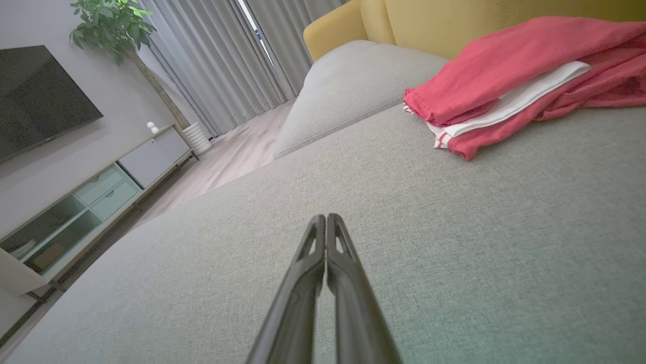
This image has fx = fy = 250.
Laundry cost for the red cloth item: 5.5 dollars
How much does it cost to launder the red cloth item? Laundering the red cloth item costs 5.5 dollars.
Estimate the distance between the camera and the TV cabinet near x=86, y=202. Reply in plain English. Its depth is about 5.8 ft.
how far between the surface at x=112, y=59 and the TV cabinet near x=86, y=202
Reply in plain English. approx 6.4 ft
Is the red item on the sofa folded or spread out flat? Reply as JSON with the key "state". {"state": "folded"}
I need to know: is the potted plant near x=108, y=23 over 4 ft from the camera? Yes.
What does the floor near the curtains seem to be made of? Wood or wood-look planks
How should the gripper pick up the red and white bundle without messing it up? Pinch all layers together, lift gently
